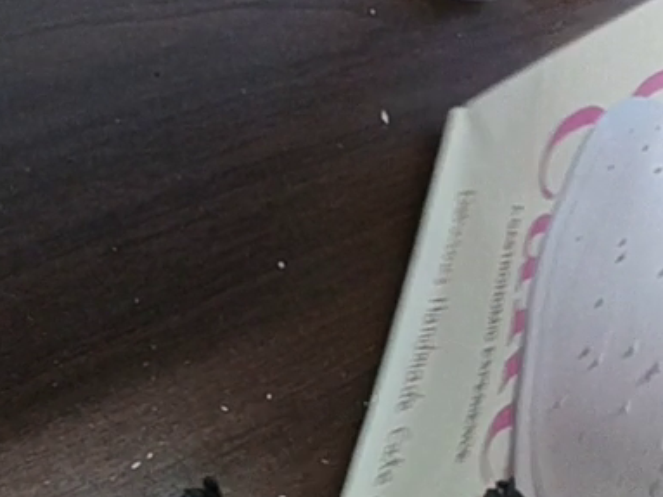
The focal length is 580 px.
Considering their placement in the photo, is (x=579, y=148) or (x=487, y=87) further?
(x=487, y=87)

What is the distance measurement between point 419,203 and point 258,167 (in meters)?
0.069

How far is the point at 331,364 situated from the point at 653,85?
140 millimetres

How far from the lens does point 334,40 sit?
0.765 feet

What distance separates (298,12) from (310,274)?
110mm

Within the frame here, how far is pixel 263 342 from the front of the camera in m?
0.192

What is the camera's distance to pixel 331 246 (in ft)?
0.693

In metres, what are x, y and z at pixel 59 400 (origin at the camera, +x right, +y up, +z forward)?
(-0.082, -0.046, 0.159)

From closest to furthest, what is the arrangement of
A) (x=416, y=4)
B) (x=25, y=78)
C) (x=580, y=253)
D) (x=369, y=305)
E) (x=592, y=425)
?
(x=592, y=425) < (x=580, y=253) < (x=25, y=78) < (x=369, y=305) < (x=416, y=4)

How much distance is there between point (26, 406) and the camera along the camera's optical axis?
15.4 cm

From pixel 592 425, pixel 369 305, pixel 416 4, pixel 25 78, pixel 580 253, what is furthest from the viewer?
pixel 416 4

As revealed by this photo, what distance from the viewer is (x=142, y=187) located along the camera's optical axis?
185 mm

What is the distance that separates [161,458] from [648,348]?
141 millimetres

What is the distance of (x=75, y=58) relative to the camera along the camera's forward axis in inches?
7.20

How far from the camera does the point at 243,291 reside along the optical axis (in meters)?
0.193

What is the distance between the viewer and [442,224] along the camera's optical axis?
0.219 metres

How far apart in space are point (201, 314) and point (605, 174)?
0.132 metres

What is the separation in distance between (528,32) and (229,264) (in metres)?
0.217

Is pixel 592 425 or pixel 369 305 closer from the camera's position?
pixel 592 425

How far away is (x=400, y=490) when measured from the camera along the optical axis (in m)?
0.193

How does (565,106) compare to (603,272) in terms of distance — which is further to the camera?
(565,106)

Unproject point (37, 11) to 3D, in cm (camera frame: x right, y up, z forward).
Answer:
(-10.7, 8.4, 17.9)

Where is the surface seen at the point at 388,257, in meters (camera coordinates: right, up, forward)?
(0.022, -0.003, 0.221)
